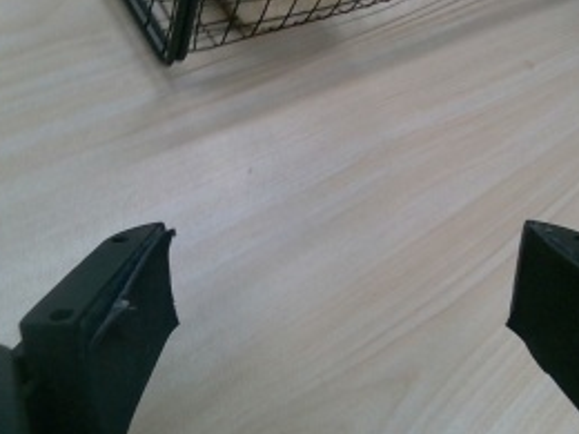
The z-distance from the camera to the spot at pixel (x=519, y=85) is 9.7 inches.
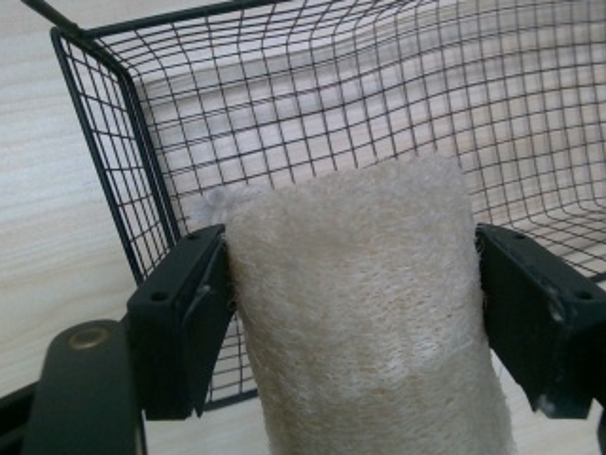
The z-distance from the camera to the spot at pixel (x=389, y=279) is 2.9 inches.
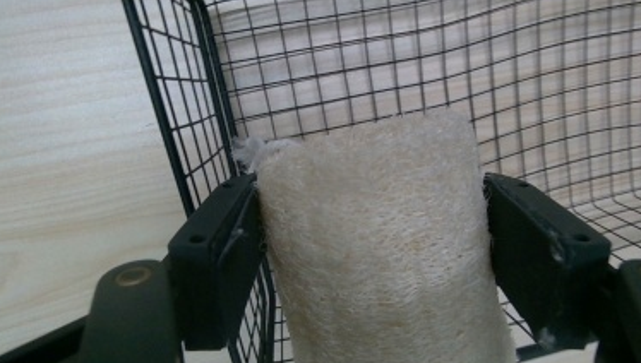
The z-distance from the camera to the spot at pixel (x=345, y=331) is 3.0 inches.
